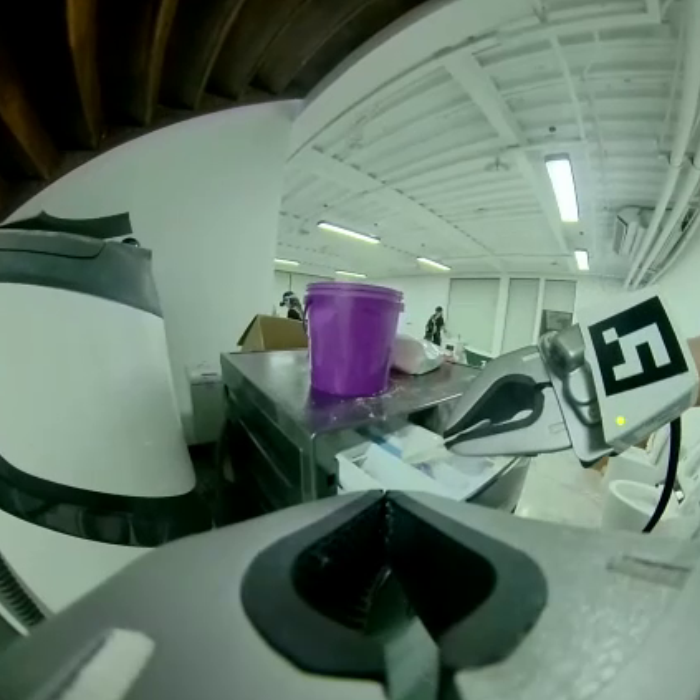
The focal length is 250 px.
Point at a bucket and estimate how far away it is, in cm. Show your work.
Pixel: (353, 340)
Opposite edges: (308, 341), (394, 341)
Span in the image = 394 - 308 = 86 px
Real span: about 13.4 cm
Depth = focal length * real span / span in the image = 250 * 13.4 / 86 = 39.0 cm
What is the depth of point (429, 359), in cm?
55.1
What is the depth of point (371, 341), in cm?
36.6
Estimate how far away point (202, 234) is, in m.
1.15
